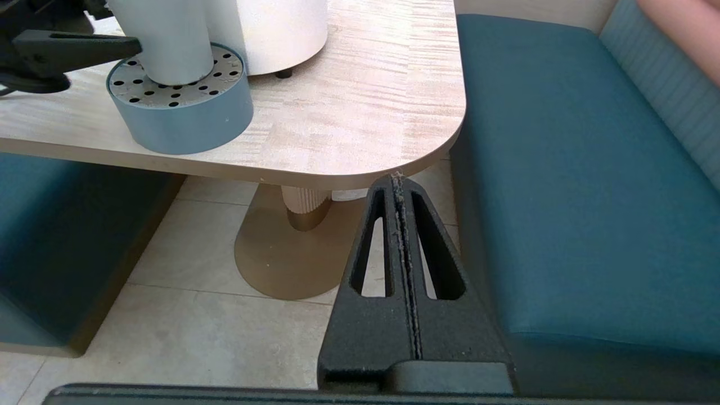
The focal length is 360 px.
In camera coordinates, pixel x=595, y=105 has a depth of 901 mm.
In camera coordinates, the round perforated drip tray located at x=186, y=118 has a depth of 304 mm.
In camera coordinates, the grey-blue cup located at x=163, y=39 has a depth of 291 mm.
In camera coordinates, pixel x=119, y=148 has a depth of 320 mm.
